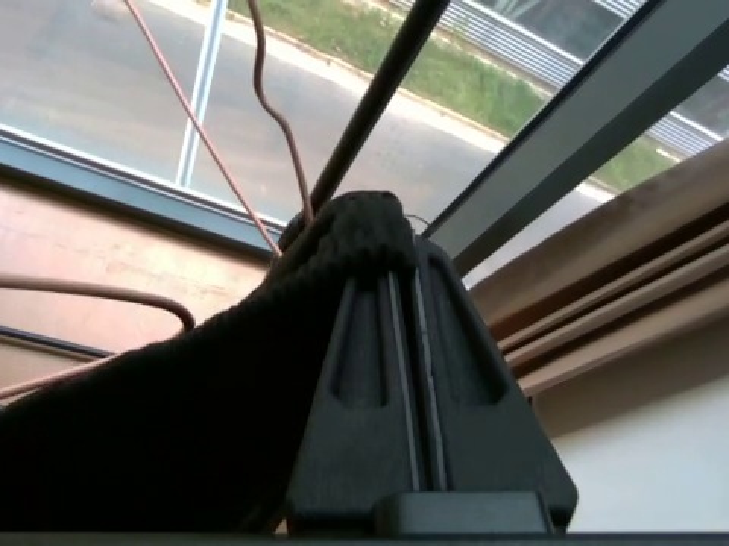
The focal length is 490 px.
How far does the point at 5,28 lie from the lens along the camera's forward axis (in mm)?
996

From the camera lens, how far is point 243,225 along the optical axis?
4.421ft

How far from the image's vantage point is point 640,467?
3.115ft

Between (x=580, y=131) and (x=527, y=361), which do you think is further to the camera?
(x=527, y=361)

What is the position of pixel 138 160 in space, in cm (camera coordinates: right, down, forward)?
(-60.4, -30.4, 130.2)

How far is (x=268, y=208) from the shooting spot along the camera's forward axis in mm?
1461

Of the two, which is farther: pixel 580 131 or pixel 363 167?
pixel 363 167

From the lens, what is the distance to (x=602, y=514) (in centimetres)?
99.0

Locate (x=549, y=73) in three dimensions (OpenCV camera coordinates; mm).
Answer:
(385, -416, 1013)

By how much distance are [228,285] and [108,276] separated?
0.274 m

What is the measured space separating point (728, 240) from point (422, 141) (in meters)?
0.663

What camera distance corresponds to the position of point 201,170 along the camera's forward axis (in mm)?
1307

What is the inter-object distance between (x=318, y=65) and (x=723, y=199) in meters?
0.821

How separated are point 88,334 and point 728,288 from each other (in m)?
1.290

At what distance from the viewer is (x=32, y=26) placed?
98.9 centimetres

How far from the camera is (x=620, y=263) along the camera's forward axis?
3.361ft

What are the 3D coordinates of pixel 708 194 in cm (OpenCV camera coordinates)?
(62.5, -14.2, 88.1)

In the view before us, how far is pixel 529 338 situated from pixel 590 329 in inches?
6.14

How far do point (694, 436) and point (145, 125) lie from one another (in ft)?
4.470

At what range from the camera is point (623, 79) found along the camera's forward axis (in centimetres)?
82.9
